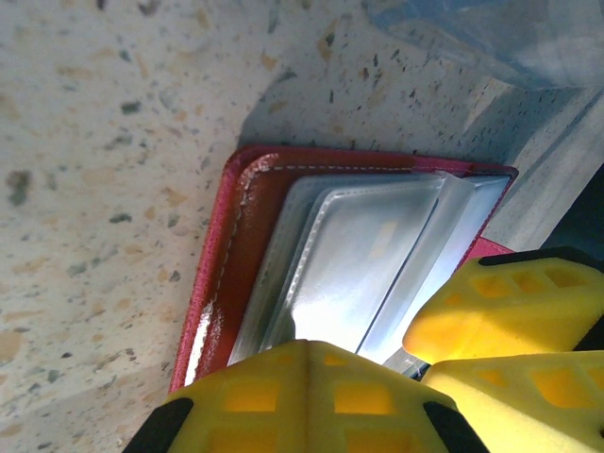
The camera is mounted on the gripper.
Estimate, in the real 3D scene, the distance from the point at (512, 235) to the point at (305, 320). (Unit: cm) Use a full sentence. The direct distance between the point at (512, 235) and the point at (305, 320) works out to 27.9 centimetres.
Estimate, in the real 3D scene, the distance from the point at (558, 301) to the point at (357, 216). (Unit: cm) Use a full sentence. The direct distance between the point at (558, 301) and the point at (357, 216) works out to 7.3 centimetres.
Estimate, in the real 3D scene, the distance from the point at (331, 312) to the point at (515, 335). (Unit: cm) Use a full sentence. The direct distance between the point at (331, 312) and the point at (515, 335) works out to 6.1 centimetres.
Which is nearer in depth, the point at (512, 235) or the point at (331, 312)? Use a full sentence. The point at (512, 235) and the point at (331, 312) differ in depth, and the closer of them is the point at (331, 312).
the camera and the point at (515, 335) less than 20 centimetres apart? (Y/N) Y.
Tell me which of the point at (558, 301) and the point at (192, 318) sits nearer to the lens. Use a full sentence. Looking at the point at (558, 301) and the point at (192, 318), what sits nearer the lens is the point at (192, 318).
